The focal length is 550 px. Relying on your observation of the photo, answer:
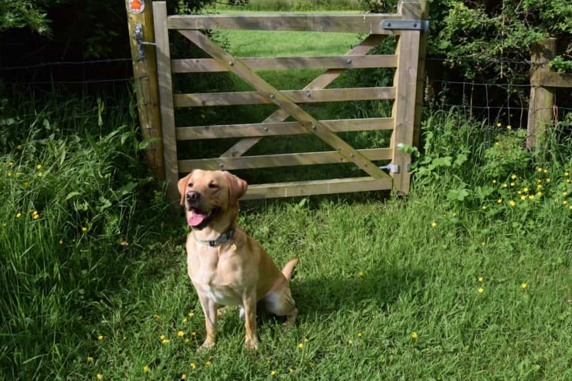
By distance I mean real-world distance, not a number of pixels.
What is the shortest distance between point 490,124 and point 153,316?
4495 mm

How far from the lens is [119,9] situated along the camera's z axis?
18.3 feet

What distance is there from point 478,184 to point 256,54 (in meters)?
8.07

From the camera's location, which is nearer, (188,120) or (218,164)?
(218,164)

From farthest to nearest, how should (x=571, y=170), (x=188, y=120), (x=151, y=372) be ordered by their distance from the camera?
(x=188, y=120) → (x=571, y=170) → (x=151, y=372)

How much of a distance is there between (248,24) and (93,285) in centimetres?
256

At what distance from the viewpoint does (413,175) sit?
568 centimetres

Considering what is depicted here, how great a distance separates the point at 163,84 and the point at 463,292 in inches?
120

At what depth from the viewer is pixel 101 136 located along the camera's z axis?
16.4 ft

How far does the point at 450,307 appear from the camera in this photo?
4051 mm

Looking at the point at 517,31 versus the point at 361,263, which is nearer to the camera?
the point at 361,263

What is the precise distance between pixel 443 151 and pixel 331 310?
2.30 m

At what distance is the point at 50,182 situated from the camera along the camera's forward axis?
14.3 feet

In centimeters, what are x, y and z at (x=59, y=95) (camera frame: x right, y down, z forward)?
(-211, -89, 515)

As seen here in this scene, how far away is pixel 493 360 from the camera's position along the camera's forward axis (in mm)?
3616

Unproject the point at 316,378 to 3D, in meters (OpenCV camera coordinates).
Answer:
(0.19, 1.18, 3.44)

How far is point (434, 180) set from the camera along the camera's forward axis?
214 inches

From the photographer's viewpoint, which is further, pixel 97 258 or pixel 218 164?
pixel 218 164

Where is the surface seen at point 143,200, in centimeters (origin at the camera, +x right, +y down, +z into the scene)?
(-131, 9, 509)

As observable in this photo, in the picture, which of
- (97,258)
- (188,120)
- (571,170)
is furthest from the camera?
(188,120)

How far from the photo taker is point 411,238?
4.86m

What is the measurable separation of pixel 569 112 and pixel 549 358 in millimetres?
2894

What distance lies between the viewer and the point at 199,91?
23.9 ft
